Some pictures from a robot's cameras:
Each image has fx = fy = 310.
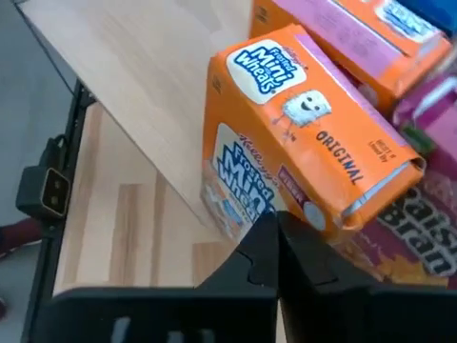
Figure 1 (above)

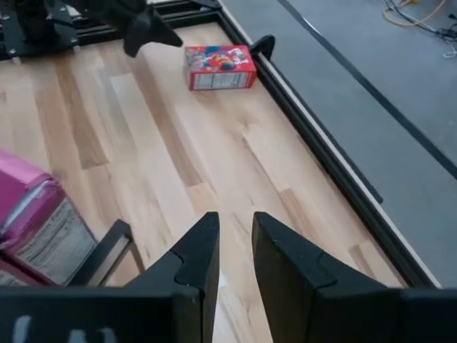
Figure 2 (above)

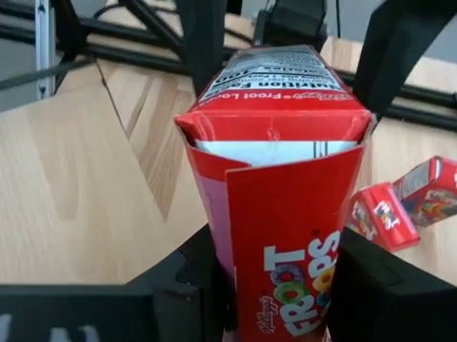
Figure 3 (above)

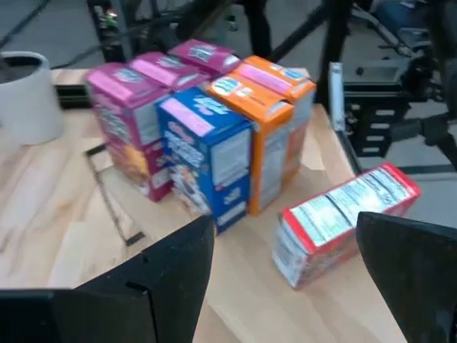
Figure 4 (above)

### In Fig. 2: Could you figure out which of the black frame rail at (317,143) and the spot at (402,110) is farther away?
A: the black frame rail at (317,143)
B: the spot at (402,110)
B

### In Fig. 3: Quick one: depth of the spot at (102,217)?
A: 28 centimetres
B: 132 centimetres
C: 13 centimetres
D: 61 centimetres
A

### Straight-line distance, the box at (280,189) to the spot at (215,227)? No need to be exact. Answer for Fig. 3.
2 centimetres

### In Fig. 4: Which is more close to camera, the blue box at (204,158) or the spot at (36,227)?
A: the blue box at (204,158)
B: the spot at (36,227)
A

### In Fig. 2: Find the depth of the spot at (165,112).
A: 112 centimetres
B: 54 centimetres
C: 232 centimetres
B

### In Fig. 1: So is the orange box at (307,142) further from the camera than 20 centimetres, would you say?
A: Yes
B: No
B

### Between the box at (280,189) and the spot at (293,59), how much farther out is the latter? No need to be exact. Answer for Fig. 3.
4 centimetres

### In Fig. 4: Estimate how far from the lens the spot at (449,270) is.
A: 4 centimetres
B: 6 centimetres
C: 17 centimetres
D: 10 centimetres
B

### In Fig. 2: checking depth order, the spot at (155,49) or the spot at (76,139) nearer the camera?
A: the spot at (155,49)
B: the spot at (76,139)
B

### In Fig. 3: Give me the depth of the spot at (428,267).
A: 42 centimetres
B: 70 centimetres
A

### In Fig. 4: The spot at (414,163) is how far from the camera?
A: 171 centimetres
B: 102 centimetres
A

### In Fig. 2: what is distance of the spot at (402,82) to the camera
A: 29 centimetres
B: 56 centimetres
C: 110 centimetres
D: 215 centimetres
D

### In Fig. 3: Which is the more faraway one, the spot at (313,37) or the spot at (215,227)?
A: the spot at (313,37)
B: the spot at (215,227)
A

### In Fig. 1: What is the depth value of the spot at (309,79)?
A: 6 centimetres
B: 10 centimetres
B

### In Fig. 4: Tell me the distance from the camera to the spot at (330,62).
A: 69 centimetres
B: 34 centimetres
A

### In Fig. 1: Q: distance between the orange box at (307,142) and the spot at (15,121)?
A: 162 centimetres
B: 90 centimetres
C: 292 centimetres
A

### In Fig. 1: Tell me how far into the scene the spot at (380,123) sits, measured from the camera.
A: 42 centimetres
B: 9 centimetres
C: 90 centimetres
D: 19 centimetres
B

